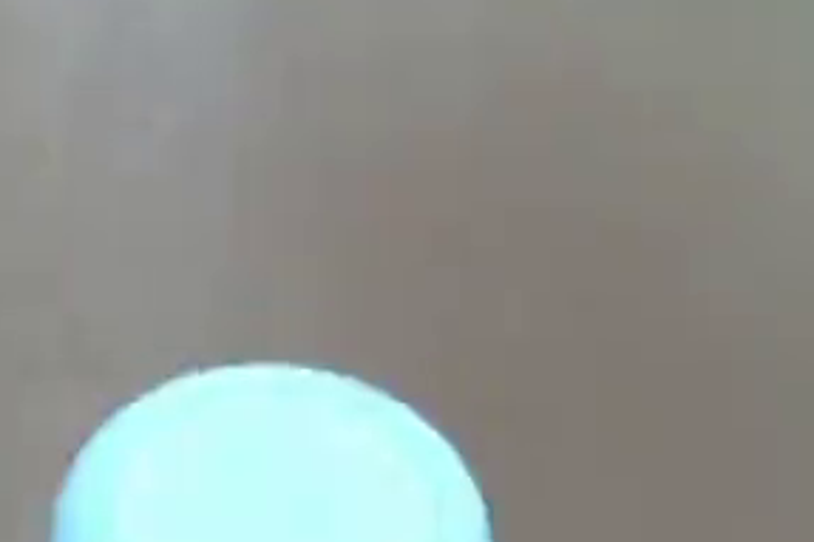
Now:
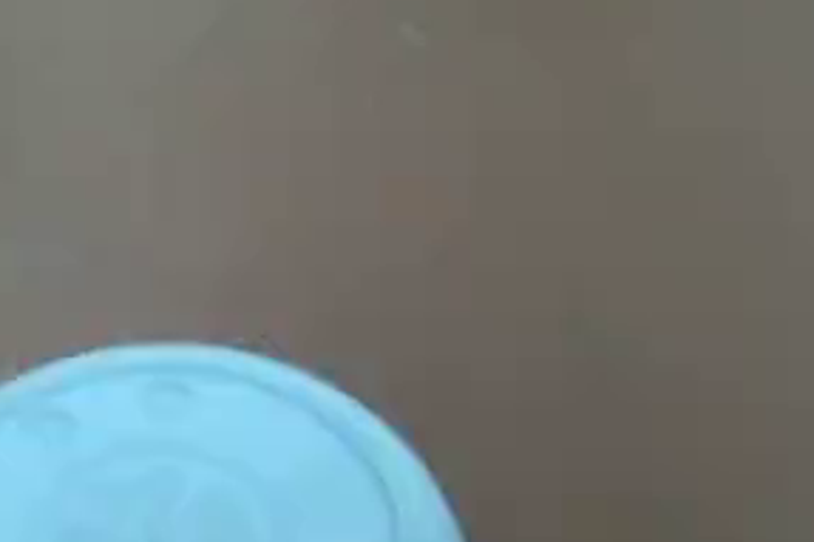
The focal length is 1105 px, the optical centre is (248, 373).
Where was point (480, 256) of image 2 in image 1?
[369, 127]
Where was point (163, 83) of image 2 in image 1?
out of view
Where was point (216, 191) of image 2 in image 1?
[102, 62]
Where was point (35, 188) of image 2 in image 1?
out of view
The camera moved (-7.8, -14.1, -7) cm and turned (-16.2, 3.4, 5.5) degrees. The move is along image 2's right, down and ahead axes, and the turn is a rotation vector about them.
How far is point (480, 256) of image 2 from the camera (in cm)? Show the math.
In image 1: (369, 127)
Lens distortion: small
With the camera's turn undone = (369, 127) rotated by (16.2, -3.4, -5.5) degrees = (270, -240)
Parallax in y = -240 - 256 = -496 px
Pixels from centre = -240 - 373 = -613 px
Depth = (focal length * move down - pixels from centre * move ahead) / parallax = (1105 * (-14.1) - (-613) * (-7)) / (-496) = (-15580.5 - 4291) / (-496) = -19871.5 / (-496) = 40.1 cm
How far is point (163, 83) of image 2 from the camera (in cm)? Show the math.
In image 1: out of view, so can't triangulate
Estimated depth: about 44.2 cm
